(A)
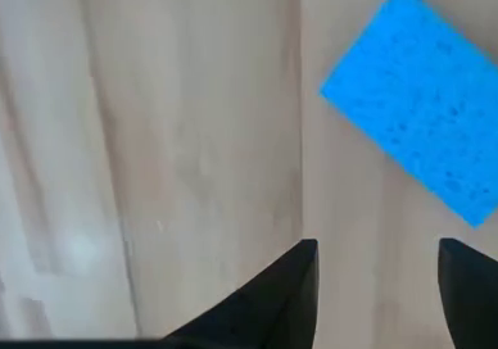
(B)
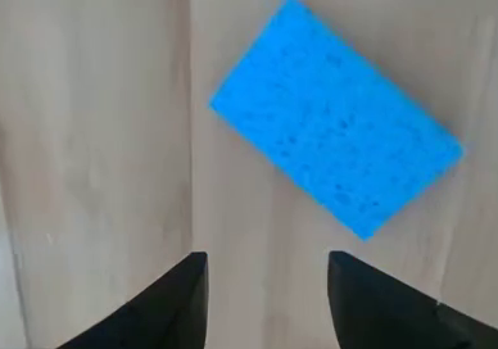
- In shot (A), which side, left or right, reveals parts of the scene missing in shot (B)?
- Left
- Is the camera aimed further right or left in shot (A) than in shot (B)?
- Left
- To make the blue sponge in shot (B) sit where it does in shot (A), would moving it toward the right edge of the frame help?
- Yes
